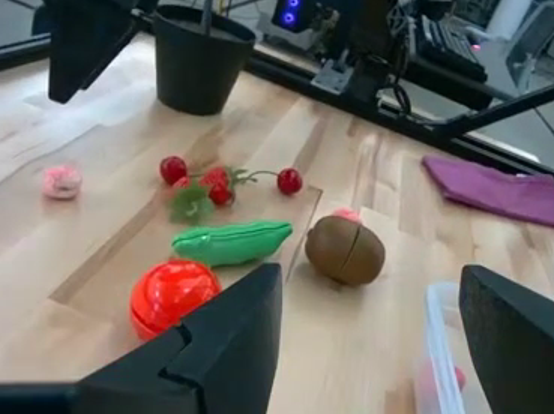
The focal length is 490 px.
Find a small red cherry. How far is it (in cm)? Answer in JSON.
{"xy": [289, 177], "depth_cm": 48.9}
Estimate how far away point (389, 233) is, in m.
0.501
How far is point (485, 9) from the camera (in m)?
4.075
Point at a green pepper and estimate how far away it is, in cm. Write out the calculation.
Position in the image: (228, 245)
Endpoints: (175, 250), (284, 238)
Apparent size = sqrt((284 - 175)**2 + (250 - 238)**2) = 110 px
Real size ~ 8.5 cm
Distance from the camera = focal length * real size / apparent size = 490 * 8.5 / 110 = 37.9 cm
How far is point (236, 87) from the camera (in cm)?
70.3
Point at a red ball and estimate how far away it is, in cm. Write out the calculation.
Position in the image: (179, 285)
Endpoints: (132, 319), (206, 265)
Apparent size = sqrt((206 - 132)**2 + (319 - 265)**2) = 92 px
Real size ~ 5.3 cm
Distance from the camera = focal length * real size / apparent size = 490 * 5.3 / 92 = 28.2 cm
